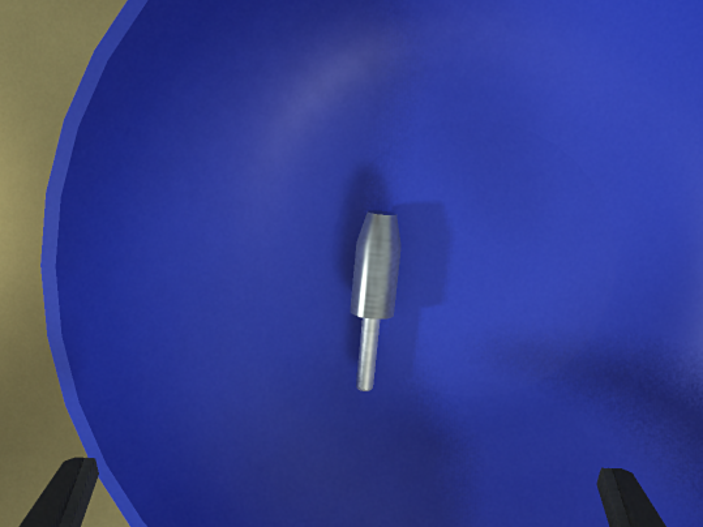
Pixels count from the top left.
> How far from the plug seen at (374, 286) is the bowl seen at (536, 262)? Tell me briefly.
Close to 3.6 cm.
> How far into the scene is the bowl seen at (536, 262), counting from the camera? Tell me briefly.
Maybe 17.8 cm.
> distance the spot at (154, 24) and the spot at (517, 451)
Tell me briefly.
Roughly 12.0 cm.
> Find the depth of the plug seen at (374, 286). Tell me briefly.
Close to 17.4 cm.
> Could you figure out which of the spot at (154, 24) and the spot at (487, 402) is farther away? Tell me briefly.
The spot at (487, 402), I'd say.
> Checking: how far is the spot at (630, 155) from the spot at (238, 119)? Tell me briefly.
The distance is about 8.4 cm.
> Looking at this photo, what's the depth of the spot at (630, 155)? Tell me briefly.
Roughly 17.0 cm from the viewpoint.
